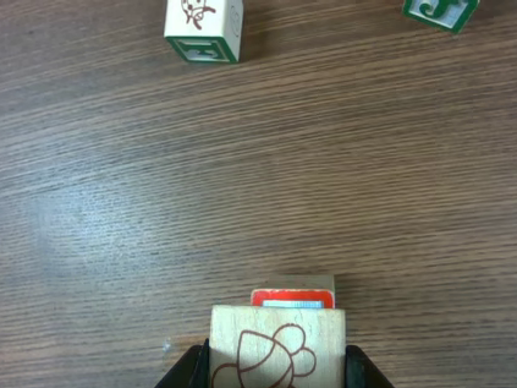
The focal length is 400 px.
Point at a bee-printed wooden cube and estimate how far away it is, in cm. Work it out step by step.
Position in the image: (202, 20)
Edge pixels: (165, 31), (241, 31)
Apparent size = 241 - 165 = 76 px
Actual size ~ 3.9 cm
Depth = focal length * actual size / apparent size = 400 * 3.9 / 76 = 20.5 cm
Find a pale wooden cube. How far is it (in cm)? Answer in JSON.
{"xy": [275, 346], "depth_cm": 9.0}
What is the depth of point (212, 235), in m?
0.211
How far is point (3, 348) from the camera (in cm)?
22.6
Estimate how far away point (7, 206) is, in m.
0.230
